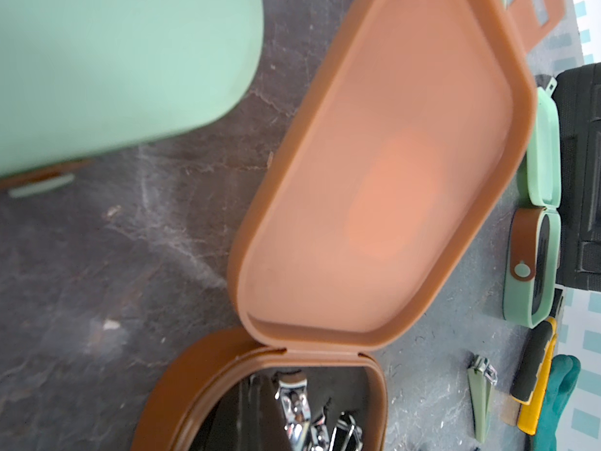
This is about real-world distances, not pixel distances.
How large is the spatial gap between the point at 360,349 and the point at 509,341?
1.027 feet

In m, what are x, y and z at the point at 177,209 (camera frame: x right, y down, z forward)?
(-0.036, -0.005, 0.091)

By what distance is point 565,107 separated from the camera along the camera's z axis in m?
0.411

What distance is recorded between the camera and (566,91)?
40.8cm

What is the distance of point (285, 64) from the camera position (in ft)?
0.378

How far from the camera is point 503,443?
1.314 ft

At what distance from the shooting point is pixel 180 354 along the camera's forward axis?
0.315 feet

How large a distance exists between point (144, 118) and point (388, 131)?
71 mm

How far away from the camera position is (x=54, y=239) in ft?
0.222

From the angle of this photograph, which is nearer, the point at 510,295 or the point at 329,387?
the point at 329,387

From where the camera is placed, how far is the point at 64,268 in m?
0.070

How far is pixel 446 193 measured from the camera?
13.3 cm

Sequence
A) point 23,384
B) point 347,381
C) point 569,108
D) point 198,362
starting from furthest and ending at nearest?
point 569,108 > point 347,381 > point 198,362 > point 23,384

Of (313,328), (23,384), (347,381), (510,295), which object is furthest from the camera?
(510,295)

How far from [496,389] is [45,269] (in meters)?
0.404

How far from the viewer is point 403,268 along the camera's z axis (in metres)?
0.138

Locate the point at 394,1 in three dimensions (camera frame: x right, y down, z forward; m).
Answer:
(0.022, -0.052, 0.084)

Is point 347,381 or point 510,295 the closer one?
point 347,381

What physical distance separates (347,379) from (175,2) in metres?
0.136

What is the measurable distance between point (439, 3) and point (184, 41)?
0.072 metres

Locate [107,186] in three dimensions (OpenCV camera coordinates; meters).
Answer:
(-0.049, -0.009, 0.075)

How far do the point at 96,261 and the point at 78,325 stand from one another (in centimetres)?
1.5

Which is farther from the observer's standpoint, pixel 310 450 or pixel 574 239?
pixel 574 239
